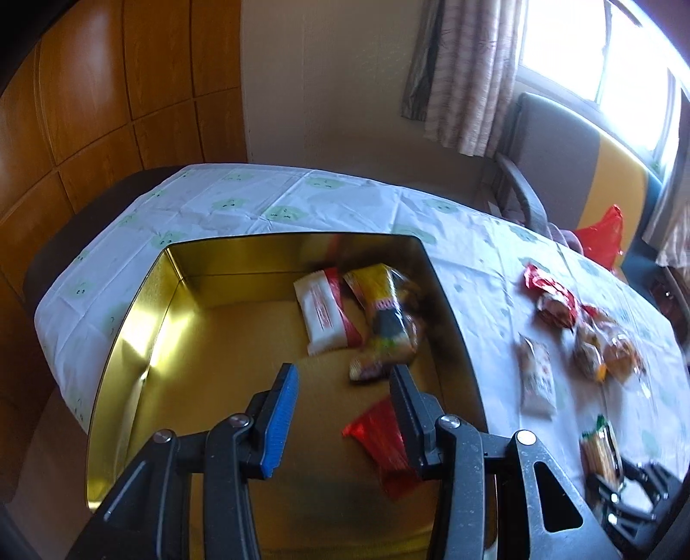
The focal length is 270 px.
How far is the gold tin at [181, 302] from me, looking through this camera, in mm? -> about 257 mm
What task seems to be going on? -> Packaged snacks are being moved between the table and a container.
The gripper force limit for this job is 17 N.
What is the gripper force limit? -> 17 N
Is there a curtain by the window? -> Yes, a curtain hangs beside the window.
Give the depth of the white packet at [326, 312] relative to the camera. Report lengths in mm. -> about 233 mm
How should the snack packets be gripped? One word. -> Gently
What is the distance between the camera and the surface at [235, 147], in mm? -> about 1347 mm
